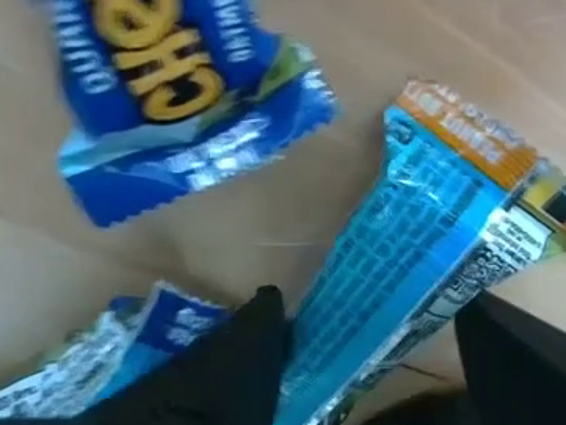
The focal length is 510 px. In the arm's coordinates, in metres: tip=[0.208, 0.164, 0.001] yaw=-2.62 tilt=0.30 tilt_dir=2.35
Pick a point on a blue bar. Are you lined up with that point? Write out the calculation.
Blue bar: at (422, 262)
Where the gripper would land: (384, 316)
Offset right in the image ≈ 0.004 m
Offset up in the image ≈ 0.023 m
Image right, in the arm's axes = (cos(yaw), sin(yaw)) = (cos(-2.62), sin(-2.62)) = (-0.867, -0.498)
Image up, in the arm's axes = (-sin(yaw), cos(yaw)) = (0.498, -0.867)
Move = offset right * image right + offset up * image up = 0.004 * (-0.867, -0.498) + 0.023 * (0.498, -0.867) = (0.008, -0.022) m
New position = tip + move = (0.208, 0.164) + (0.008, -0.022) = (0.216, 0.142) m
Distance to move = sqrt(0.008^2 + (-0.022)^2) = 0.023 m
Lined up (within 0.02 m)? 0.023 >= 0.02, so no
